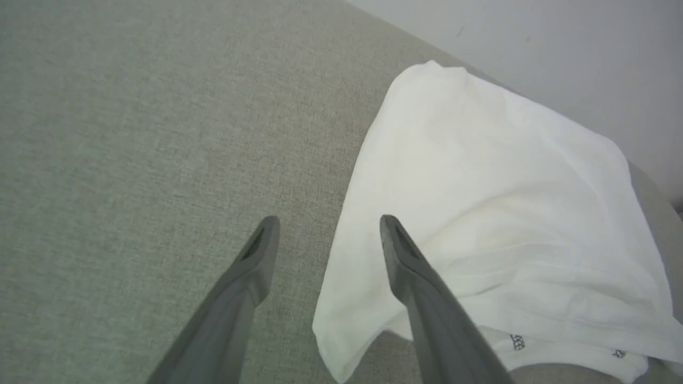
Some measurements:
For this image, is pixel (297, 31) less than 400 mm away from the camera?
Yes
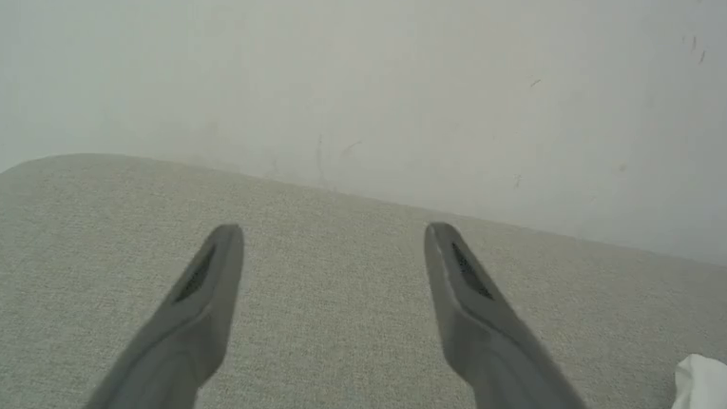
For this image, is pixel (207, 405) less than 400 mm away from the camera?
Yes
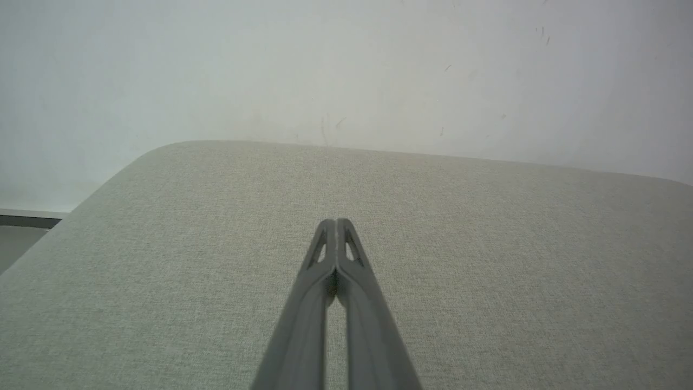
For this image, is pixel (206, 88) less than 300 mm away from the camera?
No
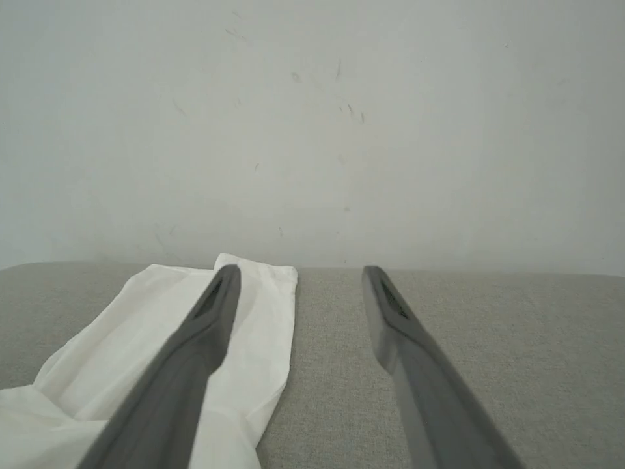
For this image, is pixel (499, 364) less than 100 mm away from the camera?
No
